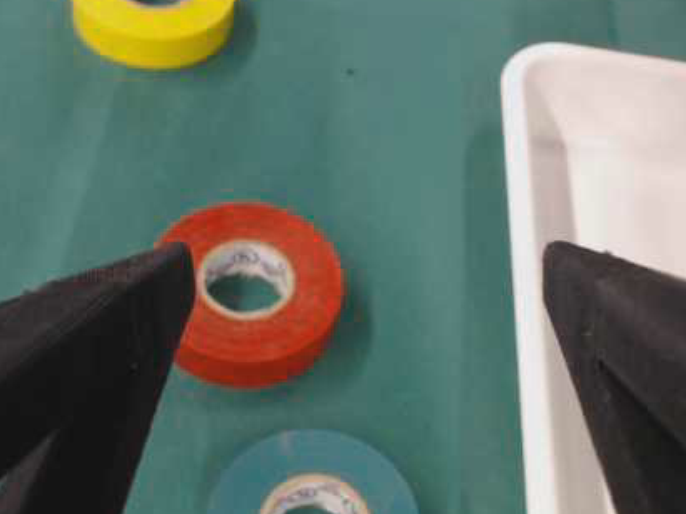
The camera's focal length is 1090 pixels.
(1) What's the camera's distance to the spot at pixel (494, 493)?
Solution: About 37.9 centimetres
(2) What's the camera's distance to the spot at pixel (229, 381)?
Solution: About 38.3 centimetres
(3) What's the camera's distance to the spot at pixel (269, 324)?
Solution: About 38.5 centimetres
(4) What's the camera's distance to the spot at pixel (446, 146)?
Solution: About 47.2 centimetres
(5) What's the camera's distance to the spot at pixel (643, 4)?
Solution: About 55.3 centimetres
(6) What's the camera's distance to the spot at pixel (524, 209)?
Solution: About 41.3 centimetres
